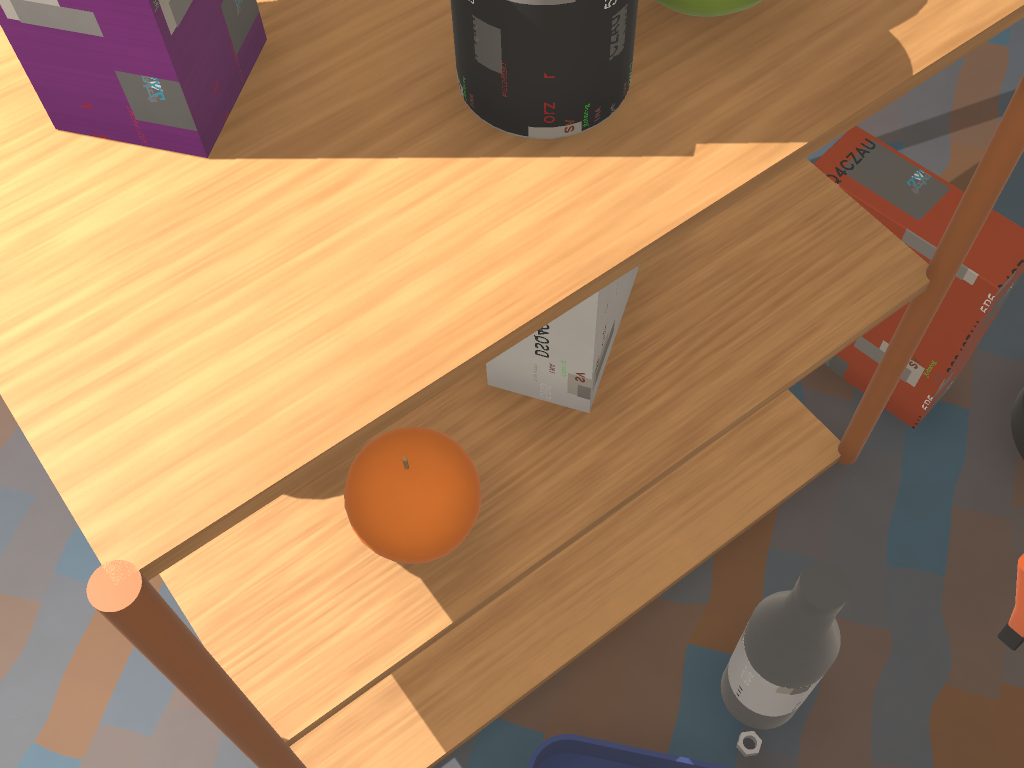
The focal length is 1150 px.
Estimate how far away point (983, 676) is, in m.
0.879
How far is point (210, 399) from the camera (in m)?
0.417
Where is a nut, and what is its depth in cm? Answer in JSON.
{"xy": [754, 738], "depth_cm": 85.3}
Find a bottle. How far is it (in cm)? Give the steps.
Location: (786, 648)
Opposite edges: (748, 622), (830, 666)
Size in the image = √((830 - 748)² + (666 - 622)²) = 93 px
Real size ≈ 5.9 cm
Depth = focal length · real size / size in the image = 1150 · 5.9 / 93 = 73.0 cm
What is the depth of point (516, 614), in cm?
90.1
